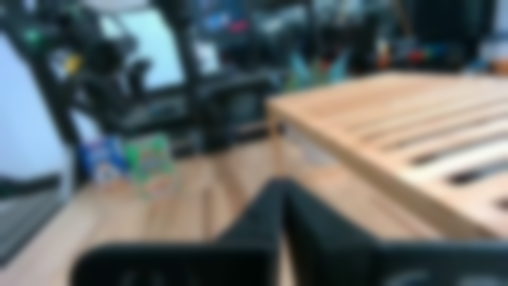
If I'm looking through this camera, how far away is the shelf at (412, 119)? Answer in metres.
0.235
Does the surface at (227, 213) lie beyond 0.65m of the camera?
no
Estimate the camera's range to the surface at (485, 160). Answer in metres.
0.152
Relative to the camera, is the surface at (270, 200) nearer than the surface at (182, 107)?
yes
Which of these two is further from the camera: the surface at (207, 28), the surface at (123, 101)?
surface at (207, 28)
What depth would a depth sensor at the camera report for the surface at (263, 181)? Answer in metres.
0.534
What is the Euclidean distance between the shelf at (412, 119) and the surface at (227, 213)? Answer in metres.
0.320
